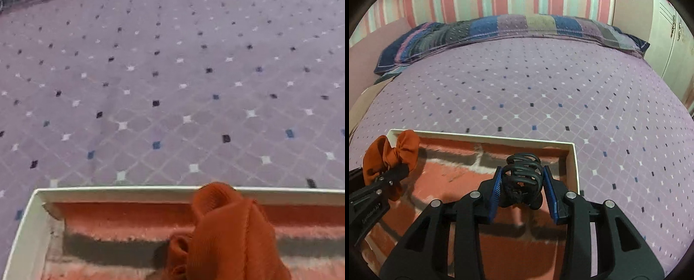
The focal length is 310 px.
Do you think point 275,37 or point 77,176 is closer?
point 77,176

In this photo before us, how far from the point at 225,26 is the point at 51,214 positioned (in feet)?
1.108

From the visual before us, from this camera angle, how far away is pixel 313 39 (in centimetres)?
37.8

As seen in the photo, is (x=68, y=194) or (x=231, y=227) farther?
(x=68, y=194)

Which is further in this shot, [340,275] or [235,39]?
[235,39]

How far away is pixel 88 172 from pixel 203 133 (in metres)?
0.094

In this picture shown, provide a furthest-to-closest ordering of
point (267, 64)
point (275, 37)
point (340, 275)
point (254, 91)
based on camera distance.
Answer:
point (275, 37) > point (267, 64) > point (254, 91) > point (340, 275)

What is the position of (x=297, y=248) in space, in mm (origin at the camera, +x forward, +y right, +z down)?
(163, 74, 63)

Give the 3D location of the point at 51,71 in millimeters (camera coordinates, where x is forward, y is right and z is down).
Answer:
(361, -152, -93)

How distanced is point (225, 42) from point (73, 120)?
8.02 inches

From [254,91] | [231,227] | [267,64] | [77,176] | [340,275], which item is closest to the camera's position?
[231,227]

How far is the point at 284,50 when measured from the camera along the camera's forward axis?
1.131 feet

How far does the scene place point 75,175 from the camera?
226mm

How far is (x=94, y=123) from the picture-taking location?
26.8 cm

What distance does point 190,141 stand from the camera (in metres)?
0.238

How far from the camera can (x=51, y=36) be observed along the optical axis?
457 millimetres

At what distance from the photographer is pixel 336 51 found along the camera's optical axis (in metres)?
0.353

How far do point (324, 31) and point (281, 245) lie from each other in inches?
14.65

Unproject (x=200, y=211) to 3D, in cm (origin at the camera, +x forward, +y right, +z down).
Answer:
(12.2, 1.1, 2.9)

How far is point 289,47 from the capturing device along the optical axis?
0.354m

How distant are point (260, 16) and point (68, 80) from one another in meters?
0.295

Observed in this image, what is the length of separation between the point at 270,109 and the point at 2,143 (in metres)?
0.253

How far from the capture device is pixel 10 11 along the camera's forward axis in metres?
0.658
